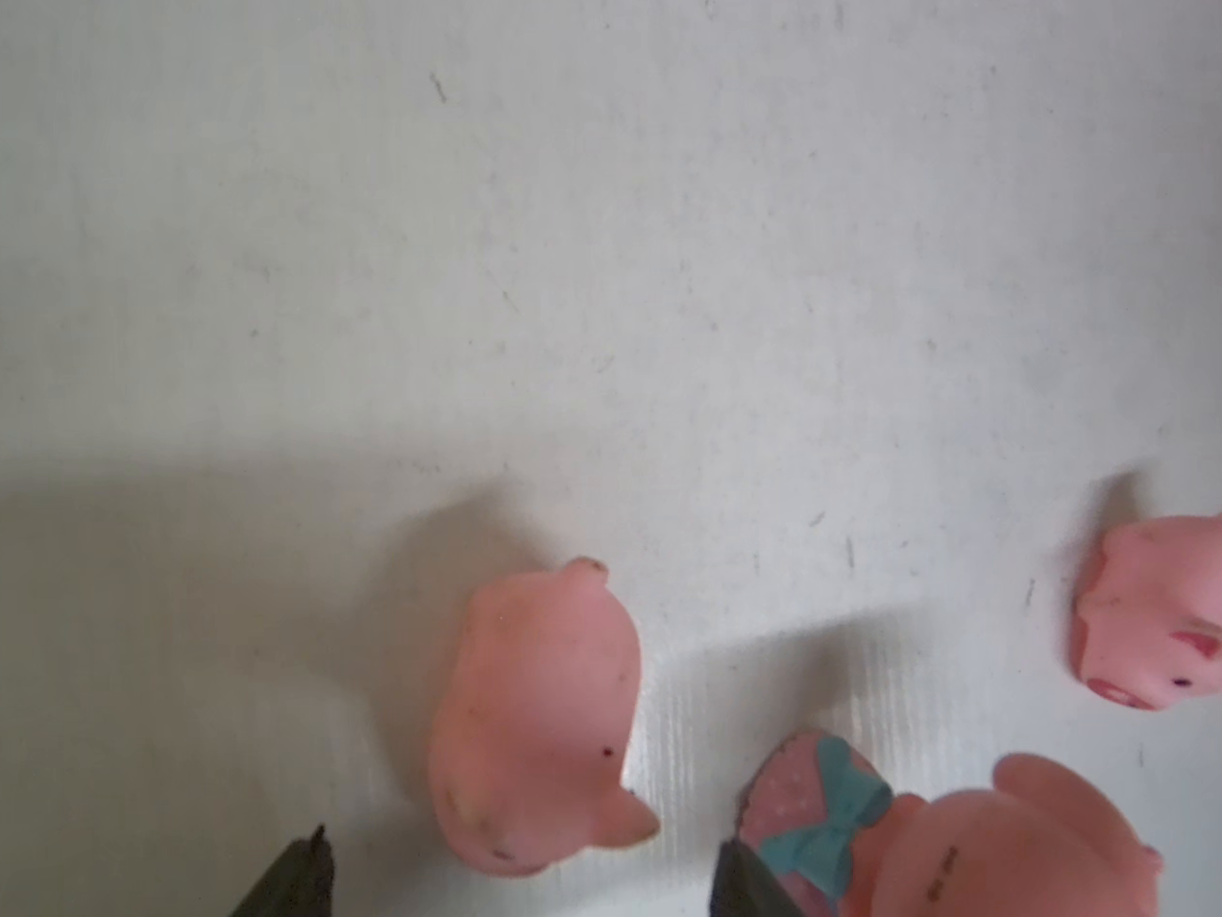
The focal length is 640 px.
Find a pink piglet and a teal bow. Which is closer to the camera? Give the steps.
Pink piglet: pixel (534, 716), depth ≈ 9.1 cm
Teal bow: pixel (825, 830), depth ≈ 12.2 cm
Comparison: 9.1 < 12.2
Closer to the camera: pink piglet
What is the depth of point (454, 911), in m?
0.114
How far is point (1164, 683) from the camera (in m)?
0.151
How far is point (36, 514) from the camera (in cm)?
8.9
